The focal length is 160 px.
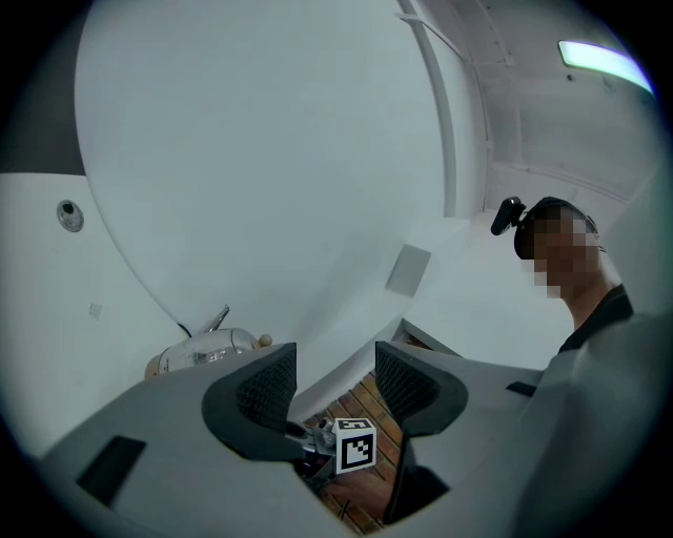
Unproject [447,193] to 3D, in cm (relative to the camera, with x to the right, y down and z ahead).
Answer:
(68.7, -44.9, 80.7)

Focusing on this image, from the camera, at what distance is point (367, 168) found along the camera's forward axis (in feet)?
1.560

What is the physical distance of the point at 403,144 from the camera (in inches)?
20.43

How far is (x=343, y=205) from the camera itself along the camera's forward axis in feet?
1.567

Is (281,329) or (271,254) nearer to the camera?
(271,254)

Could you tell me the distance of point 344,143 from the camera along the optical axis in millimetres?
400

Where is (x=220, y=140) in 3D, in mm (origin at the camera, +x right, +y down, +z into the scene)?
(-252, -276, 243)

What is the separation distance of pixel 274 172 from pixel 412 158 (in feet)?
1.941

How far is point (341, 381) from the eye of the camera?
54.5cm

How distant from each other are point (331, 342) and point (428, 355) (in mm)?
574

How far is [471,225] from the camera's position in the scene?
108.4 centimetres

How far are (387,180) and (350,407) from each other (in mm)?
900

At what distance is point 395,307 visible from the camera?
0.638 m

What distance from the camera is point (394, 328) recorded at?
63.6 centimetres

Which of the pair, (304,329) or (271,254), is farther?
(304,329)

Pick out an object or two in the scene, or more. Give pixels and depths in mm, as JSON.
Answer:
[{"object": "kettle", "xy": [205, 350], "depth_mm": 196}]

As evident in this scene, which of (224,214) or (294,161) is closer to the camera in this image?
(224,214)

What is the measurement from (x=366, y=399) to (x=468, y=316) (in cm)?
54.0
